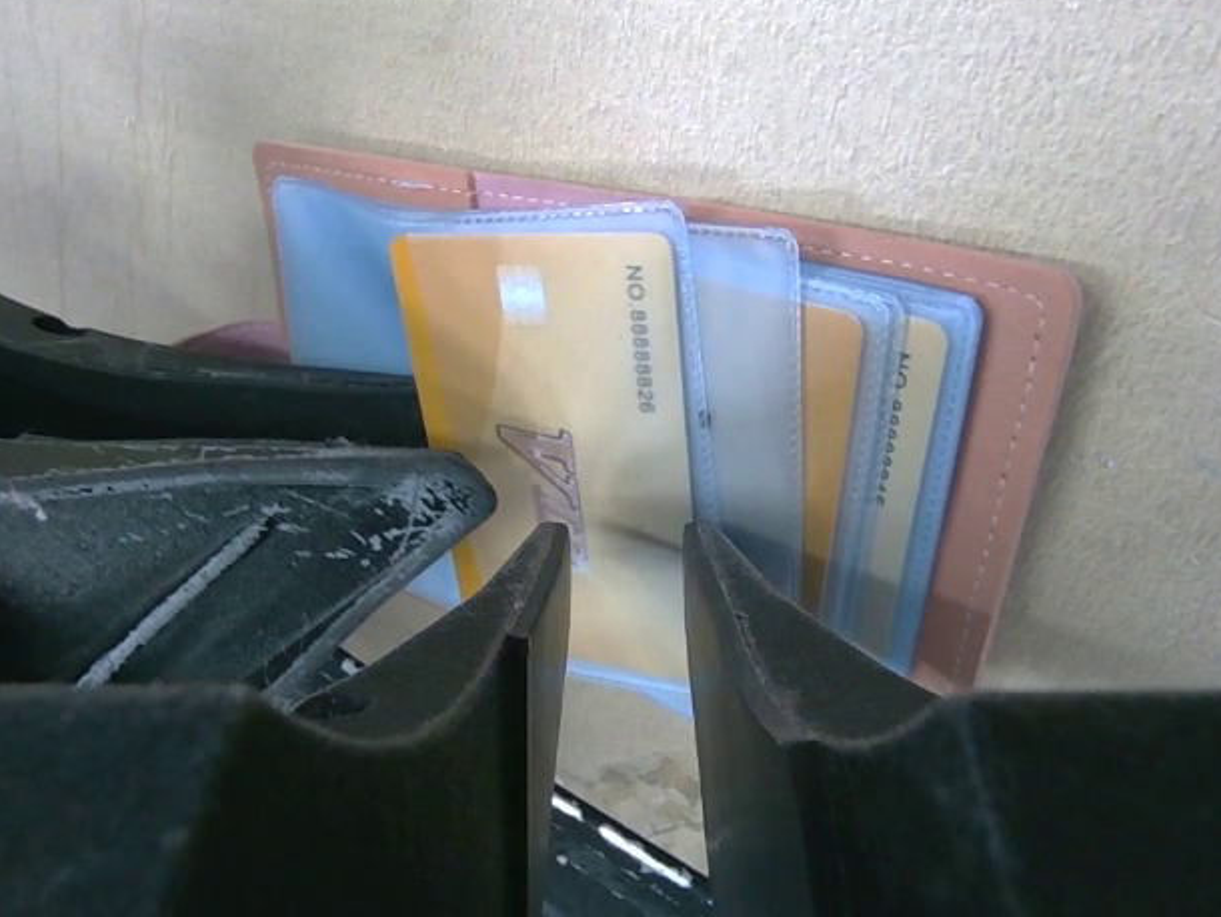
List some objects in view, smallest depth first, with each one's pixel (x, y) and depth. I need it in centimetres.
- pink leather card holder: [1031, 309]; 11.1 cm
- yellow card: [923, 345]; 11.8 cm
- yellow card: [833, 337]; 12.4 cm
- yellow card: [551, 363]; 15.0 cm

